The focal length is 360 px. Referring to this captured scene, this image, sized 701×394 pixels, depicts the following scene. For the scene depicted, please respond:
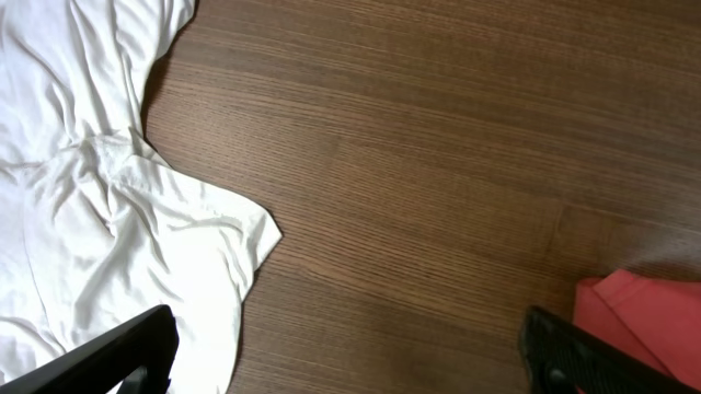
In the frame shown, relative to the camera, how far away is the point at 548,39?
0.819ft

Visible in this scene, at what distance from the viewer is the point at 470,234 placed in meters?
0.247

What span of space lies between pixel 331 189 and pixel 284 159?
1.55 inches

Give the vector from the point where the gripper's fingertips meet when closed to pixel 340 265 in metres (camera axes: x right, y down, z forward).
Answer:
(-0.007, 0.013, 0.152)

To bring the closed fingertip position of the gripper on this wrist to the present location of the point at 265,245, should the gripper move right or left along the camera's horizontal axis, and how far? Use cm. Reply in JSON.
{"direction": "left", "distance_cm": 5.8}

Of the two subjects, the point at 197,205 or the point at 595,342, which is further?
the point at 197,205

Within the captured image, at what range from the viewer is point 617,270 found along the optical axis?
0.790 feet

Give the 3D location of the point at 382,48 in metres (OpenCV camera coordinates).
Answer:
(0.023, -0.106, 0.251)

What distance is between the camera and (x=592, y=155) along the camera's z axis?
9.73 inches

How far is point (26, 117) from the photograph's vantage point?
234 millimetres

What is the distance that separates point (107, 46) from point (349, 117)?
0.553 feet

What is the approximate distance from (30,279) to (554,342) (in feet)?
1.013

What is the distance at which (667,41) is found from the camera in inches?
9.79

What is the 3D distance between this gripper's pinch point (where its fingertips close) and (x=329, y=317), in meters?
0.160

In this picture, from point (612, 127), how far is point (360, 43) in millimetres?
187

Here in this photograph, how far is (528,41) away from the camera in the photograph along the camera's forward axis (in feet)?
0.820

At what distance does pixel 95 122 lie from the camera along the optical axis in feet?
0.768

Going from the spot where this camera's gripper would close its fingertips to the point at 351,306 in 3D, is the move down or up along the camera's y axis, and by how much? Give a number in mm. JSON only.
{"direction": "down", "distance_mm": 42}

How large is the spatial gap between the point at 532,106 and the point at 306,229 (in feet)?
0.594

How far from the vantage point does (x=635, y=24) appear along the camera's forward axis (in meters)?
0.249

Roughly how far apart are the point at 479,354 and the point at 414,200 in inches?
4.53

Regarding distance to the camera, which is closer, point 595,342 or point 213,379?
point 595,342

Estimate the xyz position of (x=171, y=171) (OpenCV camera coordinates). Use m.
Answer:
(-0.125, -0.018, 0.246)

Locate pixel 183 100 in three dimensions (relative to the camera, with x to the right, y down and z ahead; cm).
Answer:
(-11.9, -7.0, 25.2)

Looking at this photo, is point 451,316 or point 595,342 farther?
point 451,316
